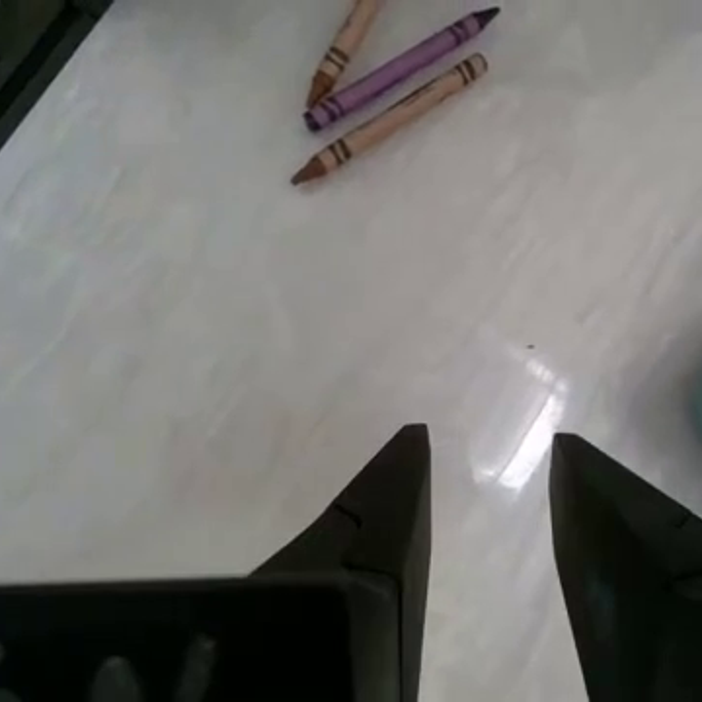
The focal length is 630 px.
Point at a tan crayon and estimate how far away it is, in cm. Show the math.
Pixel: (468, 71)
Endpoints: (292, 183), (487, 60)
Size in pixels = √((487 - 292)² + (183 - 60)²) = 231 px
True size ≈ 9.4 cm
Distance = focal length · true size / size in pixels = 630 · 9.4 / 231 = 25.6 cm
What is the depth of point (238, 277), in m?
0.233
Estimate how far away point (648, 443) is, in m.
0.257
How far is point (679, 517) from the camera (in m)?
0.072
